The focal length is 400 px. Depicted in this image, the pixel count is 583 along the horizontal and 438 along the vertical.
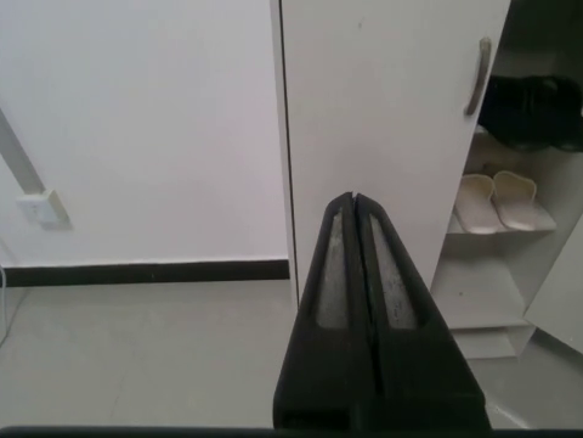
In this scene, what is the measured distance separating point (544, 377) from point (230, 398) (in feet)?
2.17

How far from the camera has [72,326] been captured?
0.95 metres

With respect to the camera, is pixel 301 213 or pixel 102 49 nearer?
pixel 301 213

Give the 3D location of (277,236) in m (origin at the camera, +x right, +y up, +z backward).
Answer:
(-0.031, -0.042, -0.937)

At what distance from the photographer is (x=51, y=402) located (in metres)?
0.83

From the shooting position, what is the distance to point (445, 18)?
390 millimetres

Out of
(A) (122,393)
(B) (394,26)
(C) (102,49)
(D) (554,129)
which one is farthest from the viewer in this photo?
(A) (122,393)

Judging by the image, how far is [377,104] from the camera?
44.7cm

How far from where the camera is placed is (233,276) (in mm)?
1004

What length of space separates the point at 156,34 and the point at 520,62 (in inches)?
24.15

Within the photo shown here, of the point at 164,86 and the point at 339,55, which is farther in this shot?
the point at 164,86

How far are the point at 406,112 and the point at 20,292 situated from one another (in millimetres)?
1028

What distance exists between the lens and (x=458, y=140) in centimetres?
48.1

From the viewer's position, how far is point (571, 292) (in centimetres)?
64.3

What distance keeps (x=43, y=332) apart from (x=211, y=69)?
0.71 metres

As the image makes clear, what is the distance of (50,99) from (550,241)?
0.91 meters

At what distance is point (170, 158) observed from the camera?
803 millimetres

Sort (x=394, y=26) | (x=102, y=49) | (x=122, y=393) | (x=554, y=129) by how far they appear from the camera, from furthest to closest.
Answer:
1. (x=122, y=393)
2. (x=102, y=49)
3. (x=554, y=129)
4. (x=394, y=26)

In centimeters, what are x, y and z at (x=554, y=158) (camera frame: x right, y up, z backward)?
(45.4, 10.4, -65.7)

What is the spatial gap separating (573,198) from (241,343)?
70.3 cm

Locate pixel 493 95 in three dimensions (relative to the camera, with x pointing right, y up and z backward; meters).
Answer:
(0.294, 0.179, -0.563)

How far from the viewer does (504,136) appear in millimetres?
501
